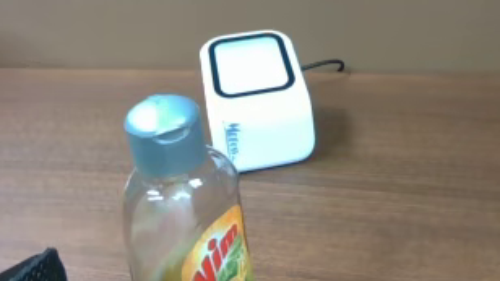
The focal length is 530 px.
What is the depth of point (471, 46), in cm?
60.2
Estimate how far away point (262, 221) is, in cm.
40.3
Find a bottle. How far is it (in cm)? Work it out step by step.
Position in the image: (182, 203)
Edges: (127, 251), (244, 231)
Apparent size = √((244 - 127)² + (251 - 231)²) = 119 px
Actual size ≈ 5.3 cm
Distance from the camera = focal length · actual size / apparent size = 530 · 5.3 / 119 = 23.6 cm
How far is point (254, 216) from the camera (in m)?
0.408
